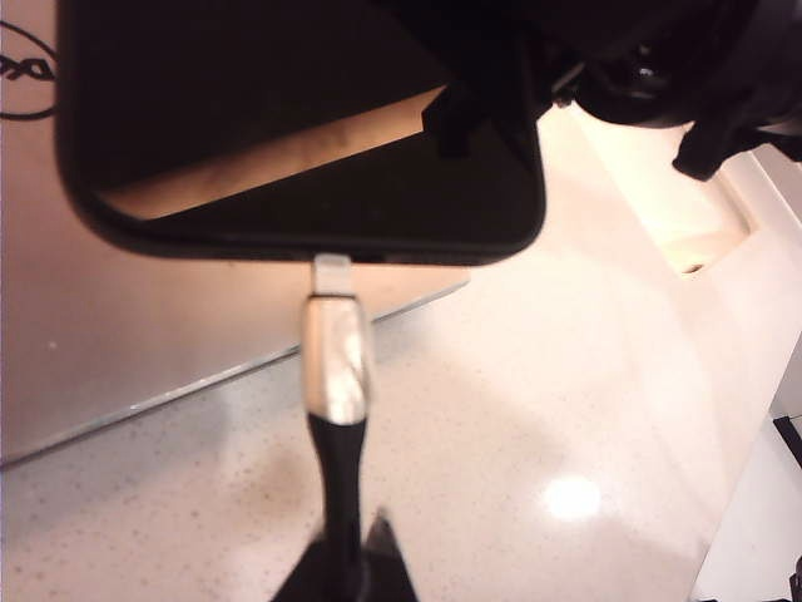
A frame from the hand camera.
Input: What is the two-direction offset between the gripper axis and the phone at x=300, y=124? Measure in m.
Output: 0.008 m to the left / 0.061 m up.
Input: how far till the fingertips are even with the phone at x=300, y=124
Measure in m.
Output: 0.022 m.
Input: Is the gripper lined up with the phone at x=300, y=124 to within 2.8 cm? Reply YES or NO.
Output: NO.
